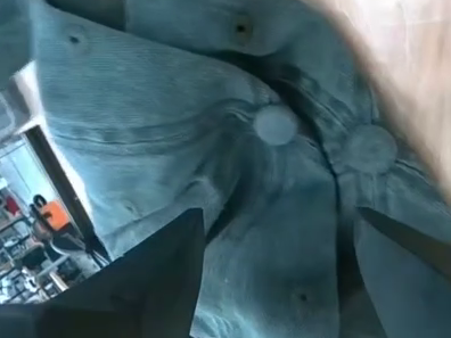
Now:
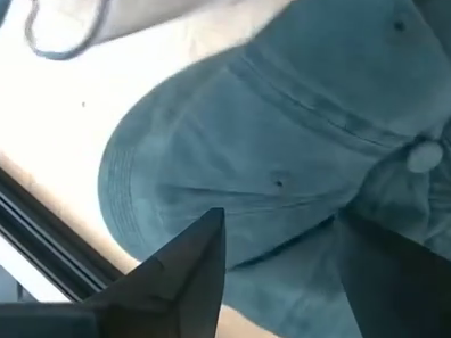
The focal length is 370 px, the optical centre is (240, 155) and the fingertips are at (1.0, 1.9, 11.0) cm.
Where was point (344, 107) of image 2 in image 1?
[91, 121]
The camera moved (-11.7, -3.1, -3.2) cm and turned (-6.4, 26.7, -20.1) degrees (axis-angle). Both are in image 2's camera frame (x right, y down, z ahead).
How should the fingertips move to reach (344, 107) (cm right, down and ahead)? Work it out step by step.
In image 1: (91, 121)
Lens distortion: small
With the camera's turn undone = (91, 121) rotated by (6.4, -26.7, 20.1) degrees = (-142, -52)
Parallax in x = -142 - 344 = -486 px
Pixels from centre = -142 - 240 = -382 px
Depth = (focal length * move right - pixels from centre * move ahead) / parallax = (370 * (-11.7) - (-382) * (-3.2)) / (-486) = (-4329 - 1222.4) / (-486) = -5551.4 / (-486) = 11.4 cm
Right of the camera = (x - centre x) * depth / focal length = (344 - 240) * 11.4 / 370 = 3.2 cm
Down from the camera = (y - centre y) * depth / focal length = (107 - 155) * 11.4 / 370 = -1.5 cm
Offset = (right, down, depth) - fingertips = (3.2, -1.5, 11.4) - (1.0, 1.9, 11.0) = (2.2, -3.4, 0.4) cm
Would closing now pinch that exact spot? no
